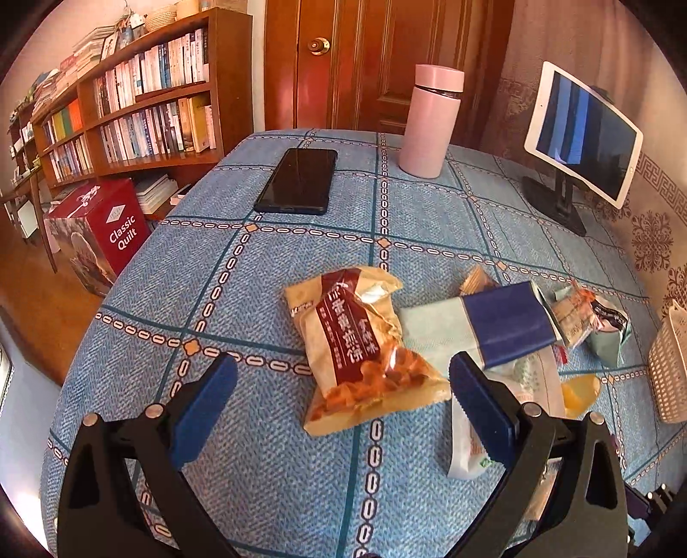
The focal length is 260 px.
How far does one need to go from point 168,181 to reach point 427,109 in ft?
3.973

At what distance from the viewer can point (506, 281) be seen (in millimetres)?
219

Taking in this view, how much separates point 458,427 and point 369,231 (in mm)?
184

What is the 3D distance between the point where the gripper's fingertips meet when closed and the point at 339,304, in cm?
2.4

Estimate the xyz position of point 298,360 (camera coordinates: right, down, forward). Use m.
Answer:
(-0.027, 0.050, 0.159)

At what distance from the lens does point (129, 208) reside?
0.812 meters

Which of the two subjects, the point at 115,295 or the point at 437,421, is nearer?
the point at 437,421

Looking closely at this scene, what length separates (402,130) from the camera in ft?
2.731

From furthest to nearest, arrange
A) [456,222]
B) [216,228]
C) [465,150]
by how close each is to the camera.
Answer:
[465,150]
[456,222]
[216,228]

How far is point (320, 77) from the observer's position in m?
0.725

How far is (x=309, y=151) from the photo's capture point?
1.162ft

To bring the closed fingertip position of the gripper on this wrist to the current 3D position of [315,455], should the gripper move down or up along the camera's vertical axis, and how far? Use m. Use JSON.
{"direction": "down", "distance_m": 0.061}

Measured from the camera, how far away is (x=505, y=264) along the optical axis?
236 mm

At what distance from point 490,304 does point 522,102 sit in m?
0.676

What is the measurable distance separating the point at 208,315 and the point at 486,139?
0.858 m

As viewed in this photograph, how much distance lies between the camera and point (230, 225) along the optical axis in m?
0.242

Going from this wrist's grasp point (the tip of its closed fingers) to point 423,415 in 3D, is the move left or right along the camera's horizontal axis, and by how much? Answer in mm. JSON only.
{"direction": "right", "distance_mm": 50}

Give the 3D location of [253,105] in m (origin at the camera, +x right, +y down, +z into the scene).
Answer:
(-0.334, -0.666, 0.801)

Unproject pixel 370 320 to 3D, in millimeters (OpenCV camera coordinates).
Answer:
(14, 19, 124)

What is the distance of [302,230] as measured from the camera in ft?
0.789

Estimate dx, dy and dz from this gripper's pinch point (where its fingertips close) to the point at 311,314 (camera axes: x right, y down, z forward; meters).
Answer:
(-0.016, -0.017, 0.013)

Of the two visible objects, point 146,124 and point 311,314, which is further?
point 146,124

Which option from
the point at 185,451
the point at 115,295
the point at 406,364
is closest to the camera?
the point at 185,451

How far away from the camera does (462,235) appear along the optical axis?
25.7 centimetres

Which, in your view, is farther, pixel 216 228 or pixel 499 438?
pixel 216 228

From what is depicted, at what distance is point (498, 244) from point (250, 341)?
0.267 m

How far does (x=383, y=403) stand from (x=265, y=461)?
0.241 feet
